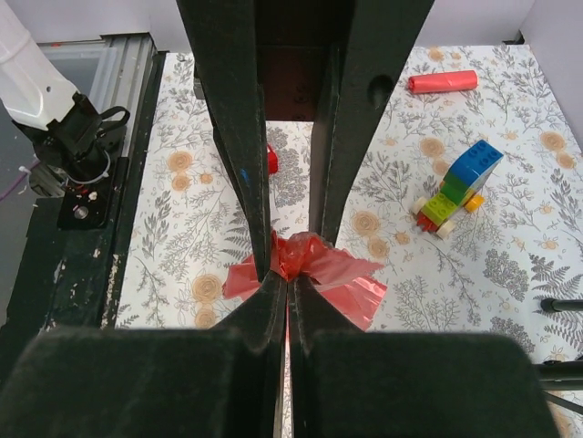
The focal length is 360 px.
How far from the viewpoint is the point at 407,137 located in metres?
0.58

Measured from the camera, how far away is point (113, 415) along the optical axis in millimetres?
30

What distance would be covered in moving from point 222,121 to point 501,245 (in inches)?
19.85

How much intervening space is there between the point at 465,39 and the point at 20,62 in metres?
0.77

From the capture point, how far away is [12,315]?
1.501 ft

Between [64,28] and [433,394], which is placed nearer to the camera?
[433,394]

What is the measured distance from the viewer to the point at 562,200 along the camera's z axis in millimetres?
531

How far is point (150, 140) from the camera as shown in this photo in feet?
1.92

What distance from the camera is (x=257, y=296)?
104mm

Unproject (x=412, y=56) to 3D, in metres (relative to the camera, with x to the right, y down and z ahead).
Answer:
(0.228, -0.316, 0.673)

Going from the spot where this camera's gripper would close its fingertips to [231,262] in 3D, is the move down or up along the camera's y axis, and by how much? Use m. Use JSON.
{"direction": "down", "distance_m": 0.034}

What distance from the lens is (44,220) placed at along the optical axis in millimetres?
519

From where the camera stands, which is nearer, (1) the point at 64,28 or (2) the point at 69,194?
(2) the point at 69,194

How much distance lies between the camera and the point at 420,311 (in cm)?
45.8

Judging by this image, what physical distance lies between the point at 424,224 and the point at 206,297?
1.029ft

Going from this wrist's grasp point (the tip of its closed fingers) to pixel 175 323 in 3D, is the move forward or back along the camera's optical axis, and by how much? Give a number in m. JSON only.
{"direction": "forward", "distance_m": 0.305}

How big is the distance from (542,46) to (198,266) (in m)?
0.73

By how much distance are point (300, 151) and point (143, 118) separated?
279mm

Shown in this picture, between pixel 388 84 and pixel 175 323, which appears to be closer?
pixel 388 84

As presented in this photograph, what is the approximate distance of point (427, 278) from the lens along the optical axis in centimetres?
47.7

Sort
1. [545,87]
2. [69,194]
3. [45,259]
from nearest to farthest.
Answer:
[45,259] < [69,194] < [545,87]

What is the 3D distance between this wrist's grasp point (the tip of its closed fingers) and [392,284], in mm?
357

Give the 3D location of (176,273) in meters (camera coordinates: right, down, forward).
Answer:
(-0.156, 0.068, 0.482)

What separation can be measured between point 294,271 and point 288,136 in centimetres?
48.5

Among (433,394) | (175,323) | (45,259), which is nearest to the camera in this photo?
(433,394)

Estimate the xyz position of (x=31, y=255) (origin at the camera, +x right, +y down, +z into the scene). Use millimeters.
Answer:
(-364, 46, 494)

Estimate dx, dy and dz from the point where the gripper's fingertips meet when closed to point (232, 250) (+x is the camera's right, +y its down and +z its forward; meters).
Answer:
(-0.080, 0.019, 0.348)
